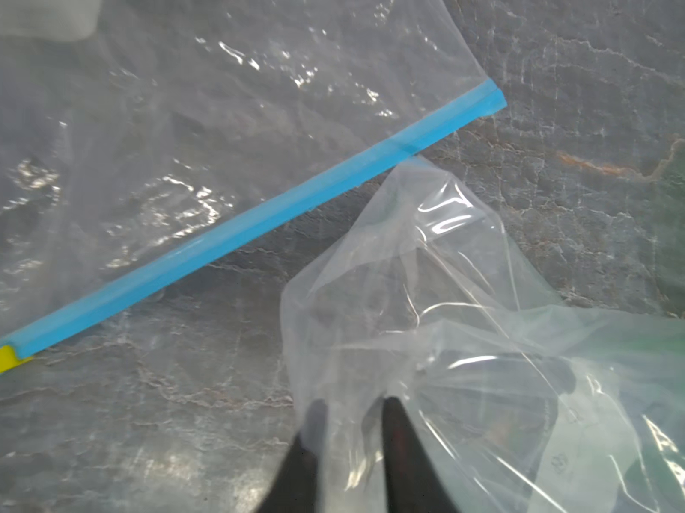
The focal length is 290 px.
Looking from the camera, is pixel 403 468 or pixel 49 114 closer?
pixel 403 468

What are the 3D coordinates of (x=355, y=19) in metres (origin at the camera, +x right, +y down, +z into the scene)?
(0.008, -0.138, 0.176)

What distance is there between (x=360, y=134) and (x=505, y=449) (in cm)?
19.0

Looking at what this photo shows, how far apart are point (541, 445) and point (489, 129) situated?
0.183 m

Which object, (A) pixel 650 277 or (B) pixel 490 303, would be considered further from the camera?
(A) pixel 650 277

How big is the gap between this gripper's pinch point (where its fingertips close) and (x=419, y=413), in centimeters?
8.2

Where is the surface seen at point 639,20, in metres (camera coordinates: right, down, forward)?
(0.228, -0.169, 0.213)

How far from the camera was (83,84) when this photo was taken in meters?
0.150

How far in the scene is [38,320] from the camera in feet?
0.447

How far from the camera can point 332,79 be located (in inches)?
6.72

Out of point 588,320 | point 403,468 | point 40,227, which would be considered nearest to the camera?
point 403,468

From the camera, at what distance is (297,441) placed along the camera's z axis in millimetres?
75

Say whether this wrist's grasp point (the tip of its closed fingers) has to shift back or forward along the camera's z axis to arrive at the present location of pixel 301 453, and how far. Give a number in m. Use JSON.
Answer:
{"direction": "back", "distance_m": 0.025}

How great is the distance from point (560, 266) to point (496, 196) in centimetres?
6.0

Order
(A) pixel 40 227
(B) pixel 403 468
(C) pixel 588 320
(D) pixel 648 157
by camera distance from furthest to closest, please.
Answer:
(D) pixel 648 157
(C) pixel 588 320
(A) pixel 40 227
(B) pixel 403 468

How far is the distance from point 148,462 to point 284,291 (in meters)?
0.098

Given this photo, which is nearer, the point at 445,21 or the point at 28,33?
the point at 28,33

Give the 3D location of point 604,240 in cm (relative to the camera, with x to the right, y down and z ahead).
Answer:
(17.6, -1.0, 19.0)

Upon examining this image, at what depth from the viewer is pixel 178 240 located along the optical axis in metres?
0.151

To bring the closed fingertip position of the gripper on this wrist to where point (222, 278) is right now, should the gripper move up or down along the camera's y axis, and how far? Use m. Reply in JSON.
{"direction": "up", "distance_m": 0.038}

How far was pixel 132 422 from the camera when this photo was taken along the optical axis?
14.1 centimetres

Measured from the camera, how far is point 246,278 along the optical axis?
15.4cm

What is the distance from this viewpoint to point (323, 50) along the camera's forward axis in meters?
0.171

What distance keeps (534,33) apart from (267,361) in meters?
0.267

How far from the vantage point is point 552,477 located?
167mm

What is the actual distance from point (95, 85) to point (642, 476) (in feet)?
1.247

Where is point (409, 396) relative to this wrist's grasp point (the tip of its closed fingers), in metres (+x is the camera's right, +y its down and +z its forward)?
(0.035, 0.023, 0.064)
